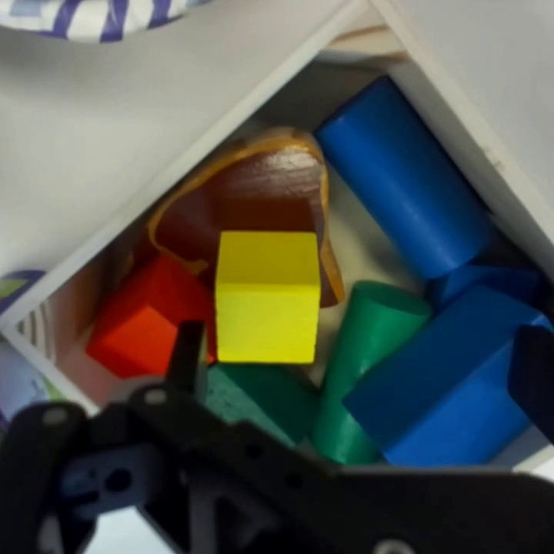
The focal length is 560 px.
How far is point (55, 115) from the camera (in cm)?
20.1
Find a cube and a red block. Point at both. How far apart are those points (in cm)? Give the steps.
Cube: at (268, 296), depth ≈ 16.1 cm
Red block: at (151, 315), depth ≈ 17.0 cm
Difference across the image ≈ 3.6 cm
Depth difference = 17.0 − 16.1 = 0.9 cm
Distance = √(difference across the image² + depth difference²) = √(3.6² + 0.9²) = 3.7 cm
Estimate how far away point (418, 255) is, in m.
0.181
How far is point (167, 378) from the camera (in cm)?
12.7
